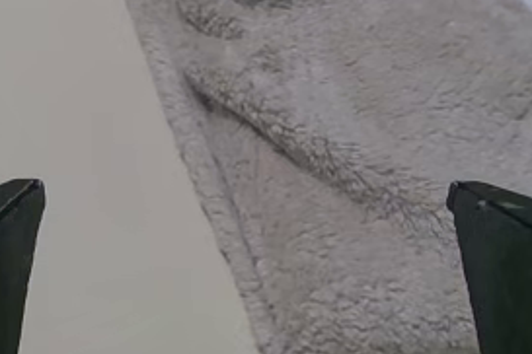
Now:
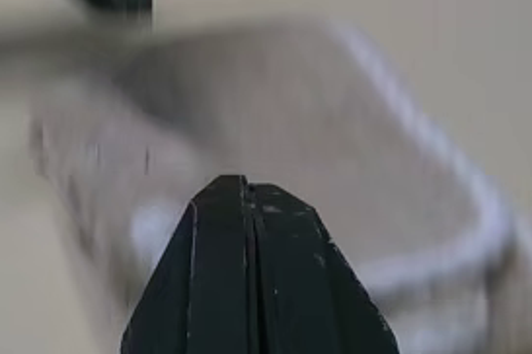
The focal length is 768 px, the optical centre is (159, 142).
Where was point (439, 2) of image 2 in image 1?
out of view
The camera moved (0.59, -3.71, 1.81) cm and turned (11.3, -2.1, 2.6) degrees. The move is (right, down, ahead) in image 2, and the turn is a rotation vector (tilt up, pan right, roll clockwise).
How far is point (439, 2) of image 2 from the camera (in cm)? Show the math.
Same point in image 1: out of view, so can't triangulate
Depth ≈ 43.5 cm
